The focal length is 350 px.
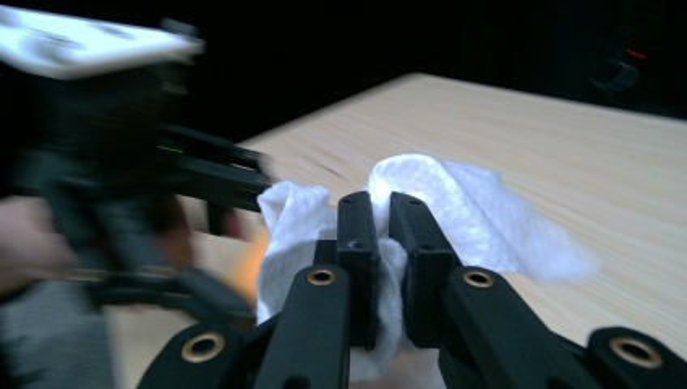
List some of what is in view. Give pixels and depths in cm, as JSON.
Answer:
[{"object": "white wipe", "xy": [452, 201], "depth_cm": 11.0}]

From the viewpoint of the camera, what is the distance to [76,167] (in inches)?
6.15

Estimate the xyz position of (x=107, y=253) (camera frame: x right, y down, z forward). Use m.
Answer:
(-0.095, 0.024, 0.141)

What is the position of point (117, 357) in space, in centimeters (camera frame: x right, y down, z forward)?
(-16.8, 12.1, 26.0)

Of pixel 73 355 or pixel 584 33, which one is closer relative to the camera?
pixel 73 355

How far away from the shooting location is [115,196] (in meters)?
0.158

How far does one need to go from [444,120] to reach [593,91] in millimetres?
1400

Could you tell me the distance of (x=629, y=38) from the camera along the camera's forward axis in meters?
1.547

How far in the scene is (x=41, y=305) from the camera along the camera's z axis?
1297 mm

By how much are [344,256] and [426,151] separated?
0.388 metres

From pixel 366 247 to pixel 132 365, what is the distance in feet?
0.856

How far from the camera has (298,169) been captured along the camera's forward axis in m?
0.455

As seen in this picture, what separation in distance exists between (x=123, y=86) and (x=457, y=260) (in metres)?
0.158

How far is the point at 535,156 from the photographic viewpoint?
394 mm

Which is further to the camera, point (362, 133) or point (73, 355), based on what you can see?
point (73, 355)

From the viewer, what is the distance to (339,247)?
0.077 m

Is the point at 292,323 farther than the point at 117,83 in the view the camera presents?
No

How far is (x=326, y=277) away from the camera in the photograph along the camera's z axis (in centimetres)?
7.1
